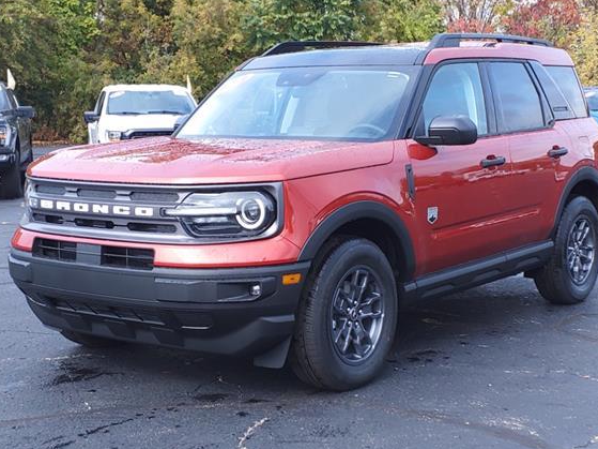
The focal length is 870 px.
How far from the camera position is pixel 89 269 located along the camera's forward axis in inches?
170

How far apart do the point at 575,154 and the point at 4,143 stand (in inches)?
385

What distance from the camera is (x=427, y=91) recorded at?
5.23 meters

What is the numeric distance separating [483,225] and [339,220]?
140 cm

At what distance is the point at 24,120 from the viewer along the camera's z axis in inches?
601

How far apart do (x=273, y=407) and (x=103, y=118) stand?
11825mm

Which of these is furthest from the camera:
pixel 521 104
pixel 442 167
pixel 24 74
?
pixel 24 74

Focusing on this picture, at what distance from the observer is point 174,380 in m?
4.84

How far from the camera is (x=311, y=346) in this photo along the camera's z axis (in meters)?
4.35

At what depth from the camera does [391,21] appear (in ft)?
94.6

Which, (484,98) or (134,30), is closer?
(484,98)

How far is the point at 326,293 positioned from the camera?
437 cm

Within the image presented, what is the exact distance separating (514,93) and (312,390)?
265cm

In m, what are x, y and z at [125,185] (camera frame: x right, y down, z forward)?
(-0.85, -0.19, 4.28)

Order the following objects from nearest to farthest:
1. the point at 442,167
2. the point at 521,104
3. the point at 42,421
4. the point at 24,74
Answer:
the point at 42,421, the point at 442,167, the point at 521,104, the point at 24,74

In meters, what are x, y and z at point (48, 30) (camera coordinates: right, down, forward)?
(-8.61, -6.66, 30.18)

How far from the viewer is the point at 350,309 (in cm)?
462

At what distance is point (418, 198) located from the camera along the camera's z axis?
4.92 meters

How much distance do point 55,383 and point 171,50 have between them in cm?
2907

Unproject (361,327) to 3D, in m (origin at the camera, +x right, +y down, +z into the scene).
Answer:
(0.33, 0.55, 4.69)

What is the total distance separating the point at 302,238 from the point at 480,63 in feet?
7.38

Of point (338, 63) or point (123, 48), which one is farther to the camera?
point (123, 48)
